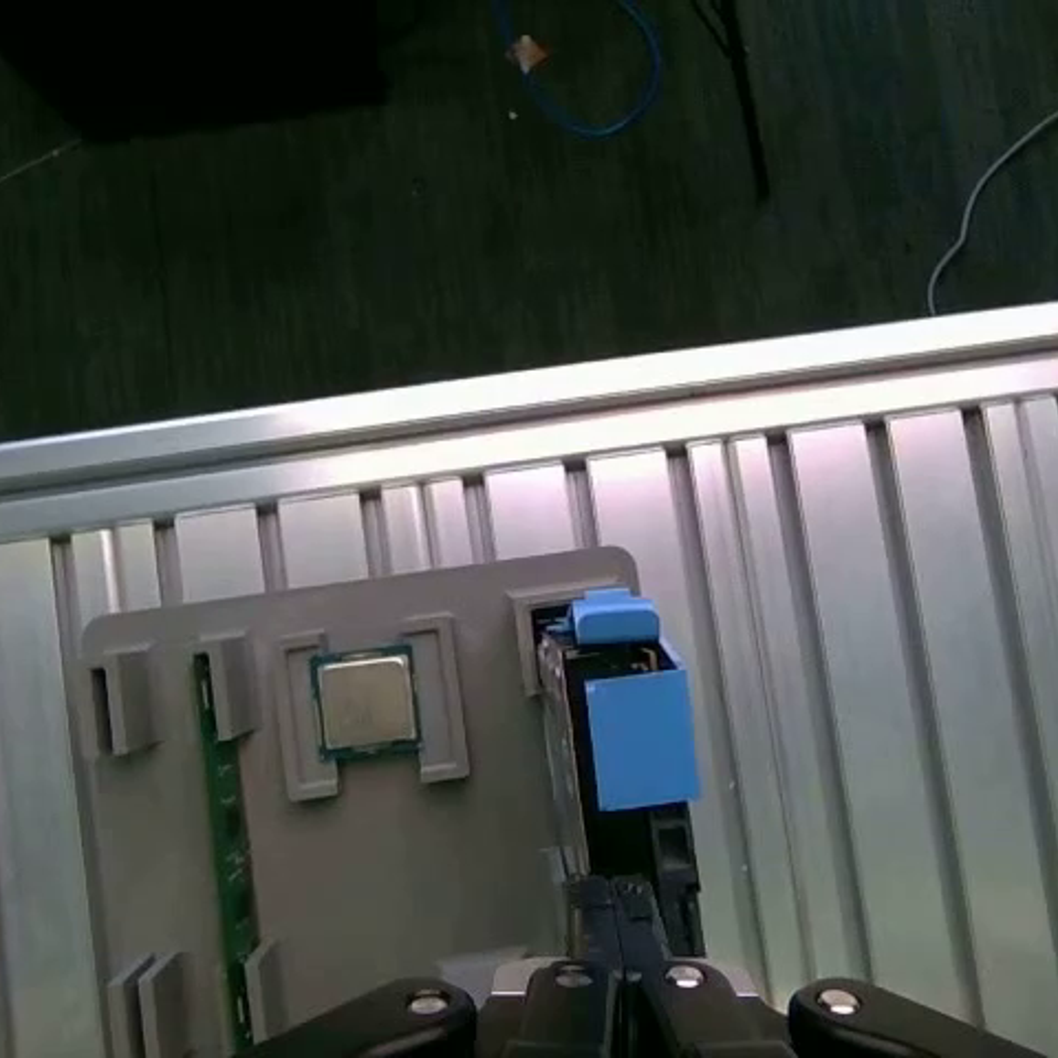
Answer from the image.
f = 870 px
Q1. Tell me how wide the CPU chip is. In metres, please.
A1. Probably around 0.033m.

Q2. When you look at this photo, can you tell me which of the two, the disk or the green memory stick, is positioned farther away from the camera that took it?
A2. That's the green memory stick.

Q3. How far is the green memory stick located at x=221, y=862 to the disk located at x=635, y=737? In metres, please.
A3. I'd say 0.188m.

